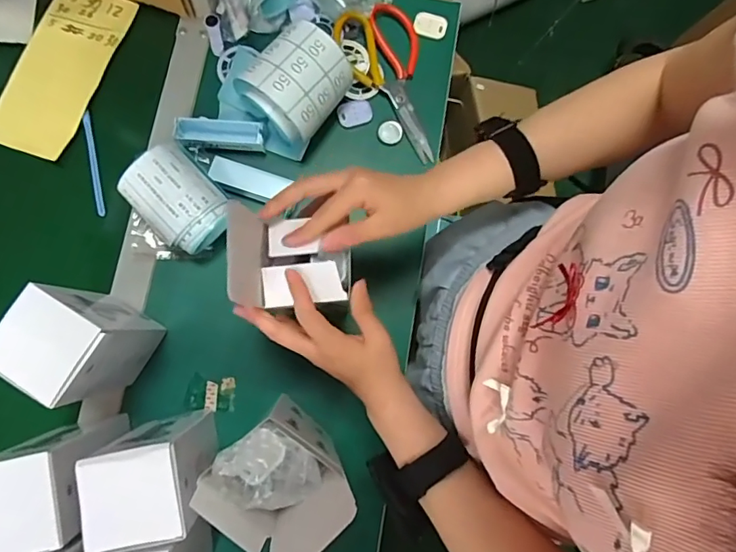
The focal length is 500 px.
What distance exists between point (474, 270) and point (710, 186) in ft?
0.796

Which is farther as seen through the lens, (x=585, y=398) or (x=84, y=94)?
(x=84, y=94)

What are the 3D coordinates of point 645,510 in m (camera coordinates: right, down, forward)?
(0.108, 0.091, 0.210)

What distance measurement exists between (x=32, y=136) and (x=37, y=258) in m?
0.234

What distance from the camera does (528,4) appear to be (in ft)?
4.673

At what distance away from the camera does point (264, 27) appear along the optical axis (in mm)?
585

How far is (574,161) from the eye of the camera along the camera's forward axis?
411 millimetres

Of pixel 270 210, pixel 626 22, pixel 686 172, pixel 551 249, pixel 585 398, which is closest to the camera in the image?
pixel 686 172

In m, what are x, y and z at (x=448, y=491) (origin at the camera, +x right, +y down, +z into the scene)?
(0.060, 0.165, 0.399)

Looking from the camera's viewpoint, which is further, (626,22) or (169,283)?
(626,22)

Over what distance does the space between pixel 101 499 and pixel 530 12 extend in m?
1.555

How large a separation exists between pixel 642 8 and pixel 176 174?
5.148 feet

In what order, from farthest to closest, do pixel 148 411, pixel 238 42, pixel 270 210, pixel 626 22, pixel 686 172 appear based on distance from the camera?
pixel 626 22
pixel 238 42
pixel 148 411
pixel 270 210
pixel 686 172

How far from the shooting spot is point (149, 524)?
0.368m

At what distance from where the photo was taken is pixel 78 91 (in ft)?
1.847

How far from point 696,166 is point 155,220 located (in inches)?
17.68

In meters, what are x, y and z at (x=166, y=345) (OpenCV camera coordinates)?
(-0.227, 0.077, 0.549)

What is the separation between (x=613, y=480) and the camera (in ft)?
0.739

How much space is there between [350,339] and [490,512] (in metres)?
0.163

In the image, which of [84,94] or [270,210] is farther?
[84,94]

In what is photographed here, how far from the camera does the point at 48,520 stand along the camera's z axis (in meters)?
0.363

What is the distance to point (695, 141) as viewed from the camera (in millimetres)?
223

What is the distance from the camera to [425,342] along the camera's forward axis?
479mm
